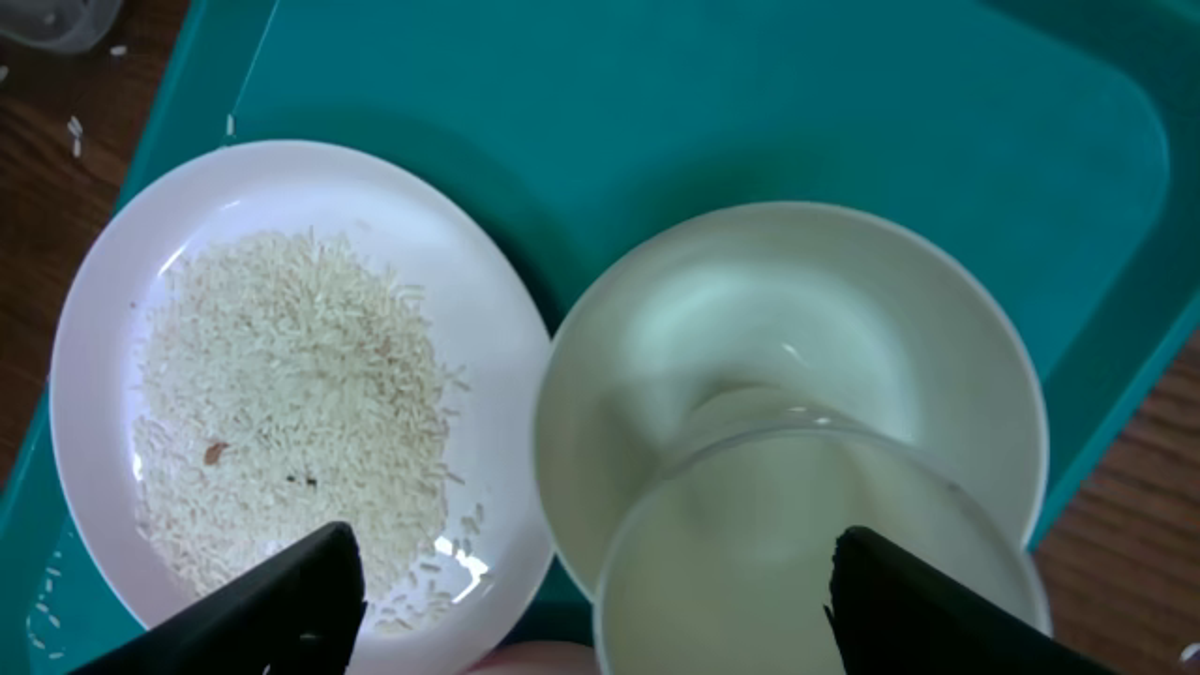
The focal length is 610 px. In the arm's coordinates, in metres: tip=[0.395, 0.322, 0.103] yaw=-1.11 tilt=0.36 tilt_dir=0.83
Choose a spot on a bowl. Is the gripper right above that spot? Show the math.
Bowl: at (788, 338)
Going straight down, the gripper lands at: (635, 421)
Error right in the image: about 0.044 m
Error up in the image: about 0.025 m
Image right, in the arm's axes = (cos(yaw), sin(yaw)) = (cos(-1.11), sin(-1.11)) = (0.445, -0.896)
Image up, in the arm's axes = (-sin(yaw), cos(yaw)) = (0.896, 0.445)
Move = error right * image right + error up * image up = 0.044 * (0.445, -0.896) + 0.025 * (0.896, 0.445) = (0.042, -0.028) m
New position = tip + move = (0.395, 0.322) + (0.042, -0.028) = (0.437, 0.294) m
Distance to move = sqrt(0.042^2 + (-0.028)^2) = 0.050 m
Lined up (within 0.02 m)? 0.050 >= 0.02, so no
